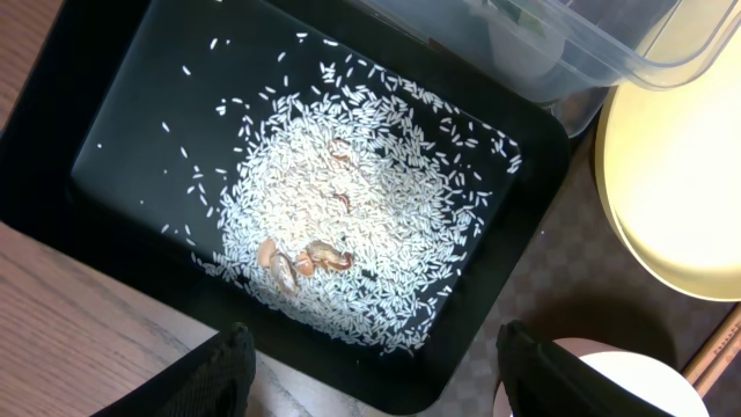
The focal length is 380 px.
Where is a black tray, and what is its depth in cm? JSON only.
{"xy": [129, 105], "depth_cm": 23.0}
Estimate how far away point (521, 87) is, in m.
0.221
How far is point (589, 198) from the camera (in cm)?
24.1
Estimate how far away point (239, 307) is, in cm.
23.3
